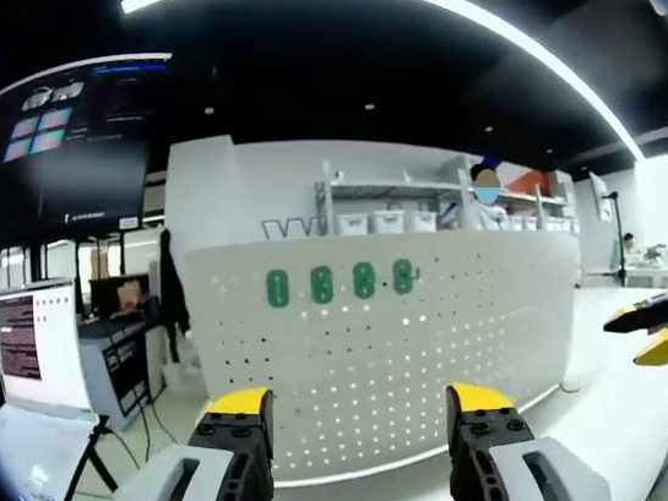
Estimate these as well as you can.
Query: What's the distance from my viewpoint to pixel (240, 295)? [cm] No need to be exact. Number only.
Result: 29
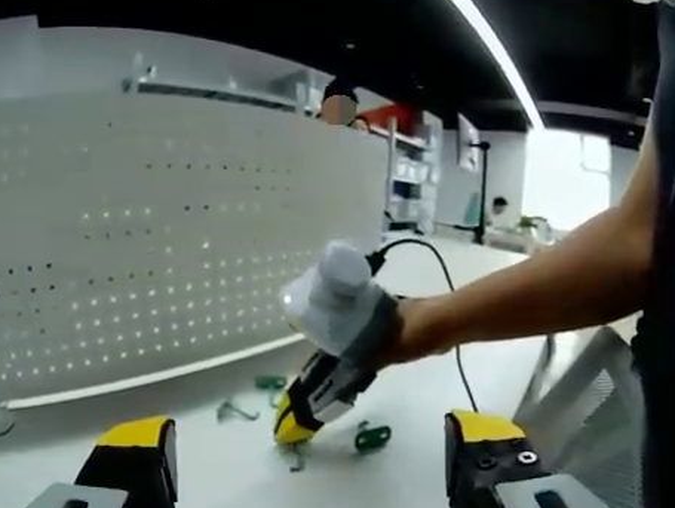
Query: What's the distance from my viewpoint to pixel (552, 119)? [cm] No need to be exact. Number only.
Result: 411
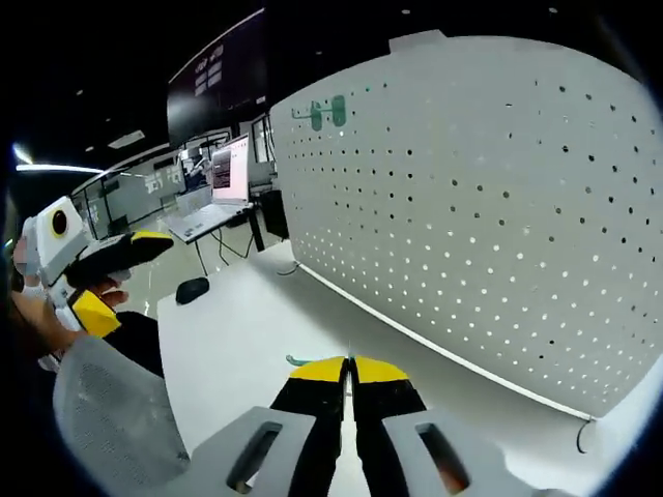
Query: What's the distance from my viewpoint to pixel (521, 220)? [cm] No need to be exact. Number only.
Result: 14
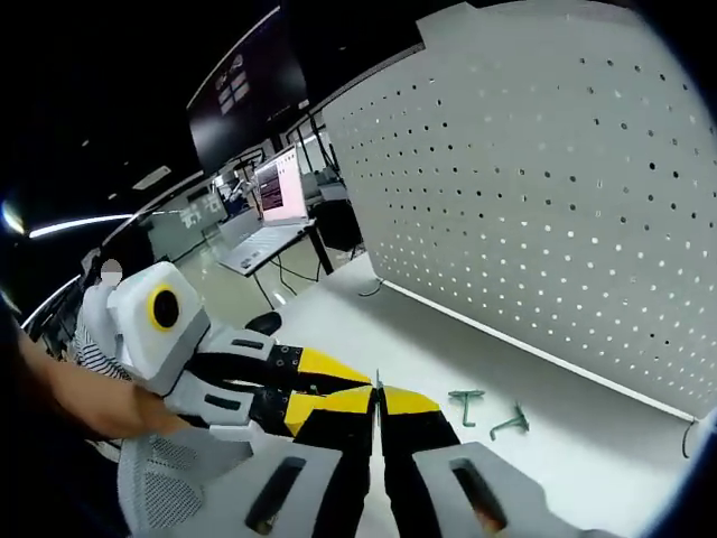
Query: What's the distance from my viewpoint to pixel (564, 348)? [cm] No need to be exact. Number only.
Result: 21
